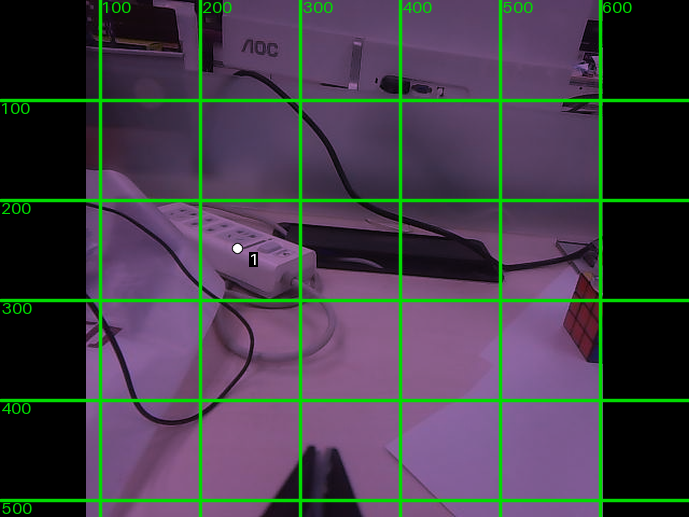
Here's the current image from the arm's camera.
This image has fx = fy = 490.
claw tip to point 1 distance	36.8 cm
